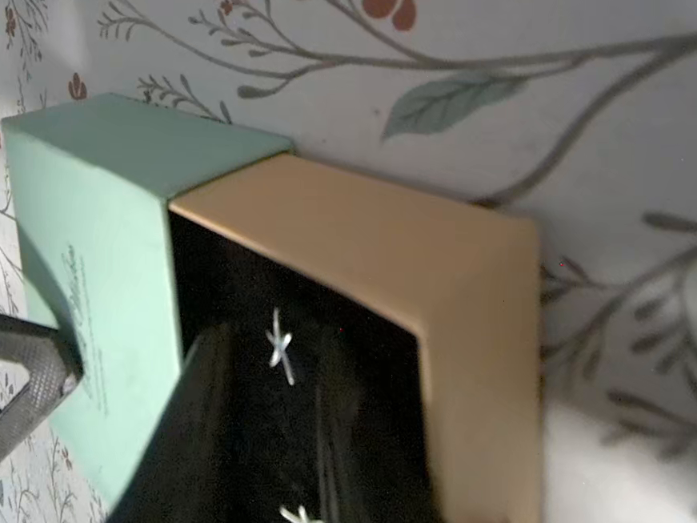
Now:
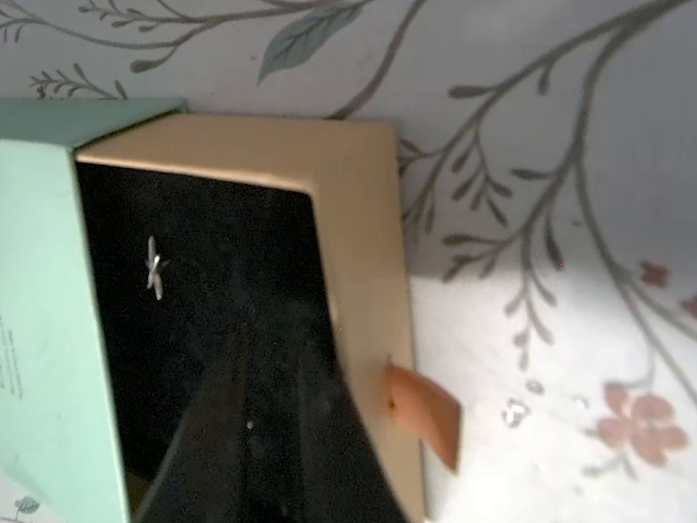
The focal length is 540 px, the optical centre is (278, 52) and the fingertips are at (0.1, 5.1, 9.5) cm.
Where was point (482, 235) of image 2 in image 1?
[669, 407]
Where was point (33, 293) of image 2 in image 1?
[122, 326]
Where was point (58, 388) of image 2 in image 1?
[140, 425]
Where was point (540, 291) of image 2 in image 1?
out of view
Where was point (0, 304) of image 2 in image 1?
[92, 321]
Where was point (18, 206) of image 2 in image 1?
[112, 236]
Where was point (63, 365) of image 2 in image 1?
[146, 405]
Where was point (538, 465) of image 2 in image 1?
out of view
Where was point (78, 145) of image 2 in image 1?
[173, 195]
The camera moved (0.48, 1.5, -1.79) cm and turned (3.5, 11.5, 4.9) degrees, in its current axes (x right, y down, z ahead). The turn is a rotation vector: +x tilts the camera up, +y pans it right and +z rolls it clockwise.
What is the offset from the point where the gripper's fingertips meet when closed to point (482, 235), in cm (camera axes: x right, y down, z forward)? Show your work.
Same point in image 1: (669, 407)
Lens distortion: small
With the camera's turn undone = (669, 407) rotated by (-3.5, -11.5, -4.9) degrees = (561, 382)
Disparity in y = 382 − 235 = 147 px
Pixels from centre = 382 − 52 = 330 px
Depth = (focal length × move down − pixels from centre × move ahead) / disparity = (540 × 1.5 − 330 × (-1.79)) / 147 = (810 − (-590.7)) / 147 = 1400.7 / 147 = 9.5 cm
Right of the camera ≈ 3.6 cm
Down from the camera ≈ 3.0 cm
Offset = (right, down, depth) − fingertips = (3.6, 3.0, 9.5) − (0.1, 5.1, 9.5) = (3.5, -2.1, 0.0) cm
Between the fingers? no
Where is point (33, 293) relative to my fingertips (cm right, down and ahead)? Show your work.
Same point in image 1: (122, 326)
Lens distortion: small
With the camera's turn undone = (122, 326) rotated by (-3.5, -11.5, -4.9) degrees = (17, 412)
Disparity in y = 412 − 293 = 119 px
Pixels from centre = 412 − 52 = 360 px
Depth = (focal length × move down − pixels from centre × move ahead) / disparity = (540 × 1.5 − 360 × (-1.79)) / 119 = (810 − (-644.4)) / 119 = 1454.4 / 119 = 12.2 cm
Right of the camera ≈ -5.5 cm
Down from the camera ≈ 5.1 cm
Offset = (right, down, depth) − fingertips = (-5.5, 5.1, 12.2) − (0.1, 5.1, 9.5) = (-5.6, 0.0, 2.7) cm
Between the fingers? no
